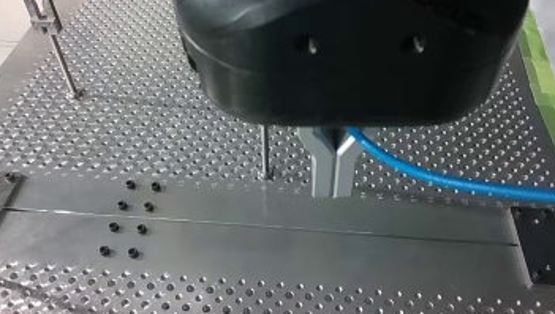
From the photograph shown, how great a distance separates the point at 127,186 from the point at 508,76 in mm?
572

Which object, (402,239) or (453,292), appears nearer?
(453,292)

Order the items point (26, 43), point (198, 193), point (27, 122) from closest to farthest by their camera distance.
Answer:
point (198, 193)
point (27, 122)
point (26, 43)

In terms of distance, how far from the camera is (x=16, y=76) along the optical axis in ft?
2.349

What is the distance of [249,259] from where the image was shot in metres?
0.513

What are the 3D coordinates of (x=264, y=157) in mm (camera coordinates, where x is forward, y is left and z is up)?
(582, 15, 0)

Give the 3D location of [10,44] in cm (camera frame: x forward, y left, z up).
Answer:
(191.5, 103.8, 43.7)

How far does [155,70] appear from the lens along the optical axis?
0.727m

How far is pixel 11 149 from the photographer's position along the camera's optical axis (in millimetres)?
620

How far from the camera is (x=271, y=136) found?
0.638 metres

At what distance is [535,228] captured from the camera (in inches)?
21.04

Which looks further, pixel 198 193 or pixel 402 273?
pixel 198 193

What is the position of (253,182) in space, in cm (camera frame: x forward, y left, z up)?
(58.5, 2.9, -3.1)

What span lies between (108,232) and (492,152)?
0.481 m

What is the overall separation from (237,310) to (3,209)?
0.972 ft

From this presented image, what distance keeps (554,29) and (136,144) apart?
2.347ft

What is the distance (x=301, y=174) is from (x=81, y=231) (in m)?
0.257

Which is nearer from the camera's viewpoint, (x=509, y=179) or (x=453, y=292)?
(x=453, y=292)

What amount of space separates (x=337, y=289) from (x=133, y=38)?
52.5cm

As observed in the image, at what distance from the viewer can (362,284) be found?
1.618 ft

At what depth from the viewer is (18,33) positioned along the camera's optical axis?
73.78 inches

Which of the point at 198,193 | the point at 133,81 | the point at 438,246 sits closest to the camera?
the point at 438,246

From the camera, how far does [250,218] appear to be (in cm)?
54.9
